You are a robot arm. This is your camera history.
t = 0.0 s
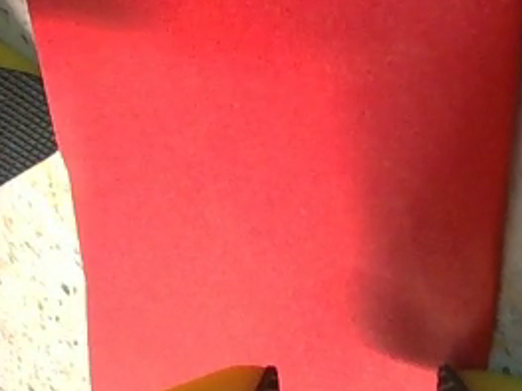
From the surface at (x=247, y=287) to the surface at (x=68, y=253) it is 7.0 centimeters.
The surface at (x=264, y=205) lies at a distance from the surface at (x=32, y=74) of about 6.2 centimeters.
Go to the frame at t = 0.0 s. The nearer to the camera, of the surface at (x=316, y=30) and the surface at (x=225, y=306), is the surface at (x=316, y=30).
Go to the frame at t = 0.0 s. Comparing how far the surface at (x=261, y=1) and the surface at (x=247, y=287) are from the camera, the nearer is the surface at (x=261, y=1).
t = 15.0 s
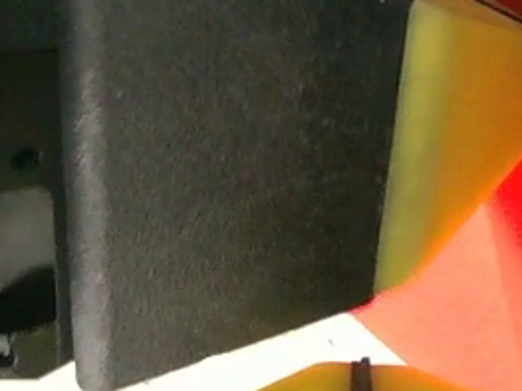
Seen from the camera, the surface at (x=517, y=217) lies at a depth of 12.2 centimeters.
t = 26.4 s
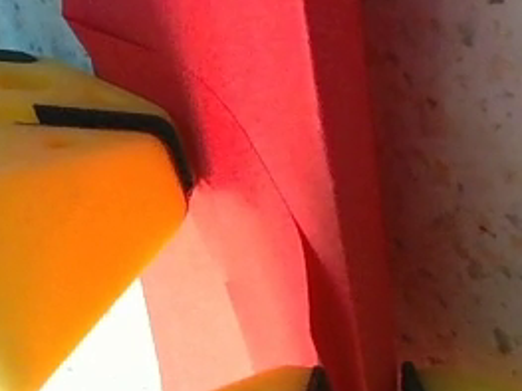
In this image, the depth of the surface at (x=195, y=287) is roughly 14.5 centimeters.
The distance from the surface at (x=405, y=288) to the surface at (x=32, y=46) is 10.2 centimeters.
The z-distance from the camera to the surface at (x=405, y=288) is 9.8 centimeters.
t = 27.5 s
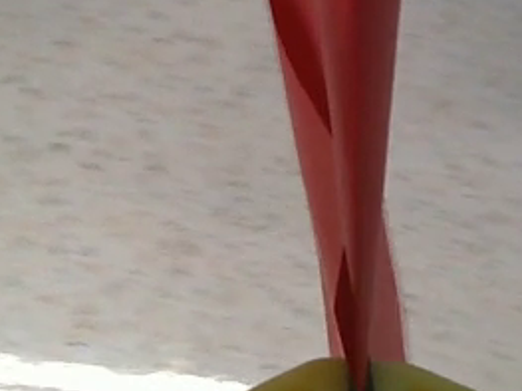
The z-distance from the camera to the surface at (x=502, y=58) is 25.6 centimeters.
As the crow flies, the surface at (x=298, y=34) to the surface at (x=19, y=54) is 9.3 centimeters.
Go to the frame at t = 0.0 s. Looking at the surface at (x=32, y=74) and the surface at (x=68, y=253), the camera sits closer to the surface at (x=32, y=74).
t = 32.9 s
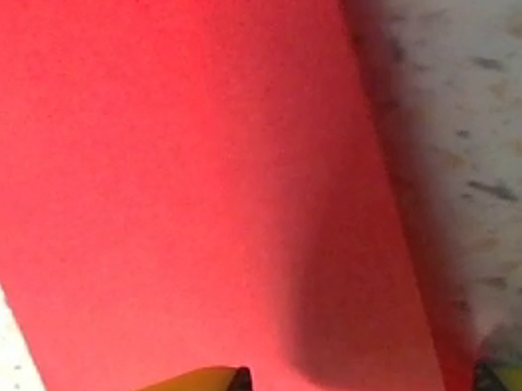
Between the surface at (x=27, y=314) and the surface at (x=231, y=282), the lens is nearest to the surface at (x=231, y=282).
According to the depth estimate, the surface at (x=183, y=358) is 13.2 centimeters from the camera.
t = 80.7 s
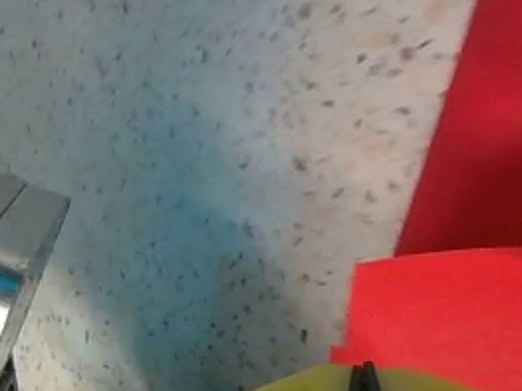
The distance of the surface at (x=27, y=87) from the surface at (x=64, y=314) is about 7.8 centimeters.
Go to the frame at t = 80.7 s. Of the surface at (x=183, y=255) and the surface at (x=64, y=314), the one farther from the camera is the surface at (x=64, y=314).
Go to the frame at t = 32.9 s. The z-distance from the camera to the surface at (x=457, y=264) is 8.8 centimeters.
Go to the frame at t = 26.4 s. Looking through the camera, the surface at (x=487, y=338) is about 9.0 centimeters away.
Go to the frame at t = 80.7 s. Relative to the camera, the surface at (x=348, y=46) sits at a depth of 16.3 centimeters.
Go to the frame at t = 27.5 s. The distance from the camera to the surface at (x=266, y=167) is 26.5 centimeters.
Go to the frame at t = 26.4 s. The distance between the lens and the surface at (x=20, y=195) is 10.1 centimeters.
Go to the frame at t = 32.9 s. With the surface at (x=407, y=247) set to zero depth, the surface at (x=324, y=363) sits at 2.0 centimeters.
